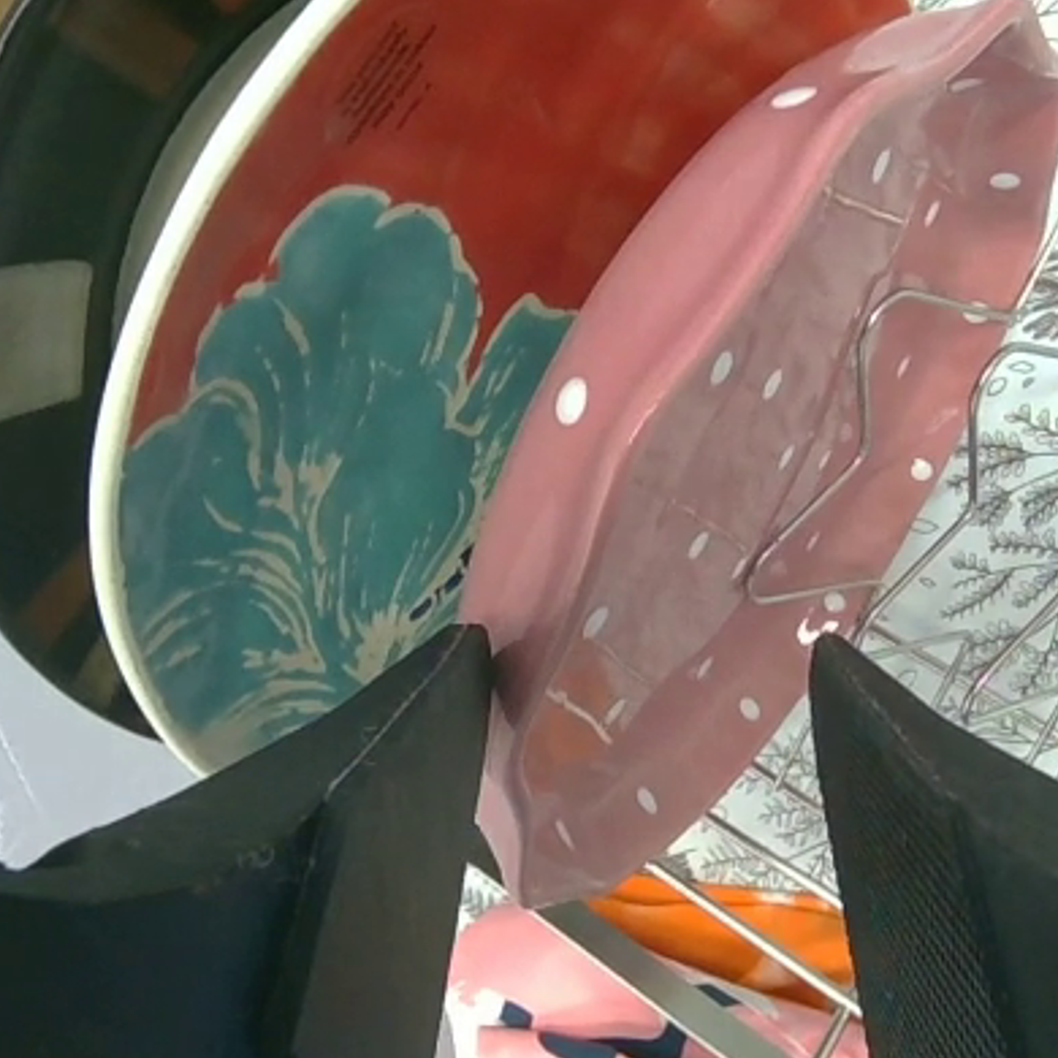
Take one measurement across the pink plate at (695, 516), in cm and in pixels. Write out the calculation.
Real span ~ 15.0 cm
Opposite edges: (500, 862), (975, 6)
Span in the image = sqrt((975 - 500)**2 + (862 - 6)**2) = 979 px
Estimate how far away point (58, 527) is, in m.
0.187
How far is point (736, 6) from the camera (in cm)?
20.3
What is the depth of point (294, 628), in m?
0.203
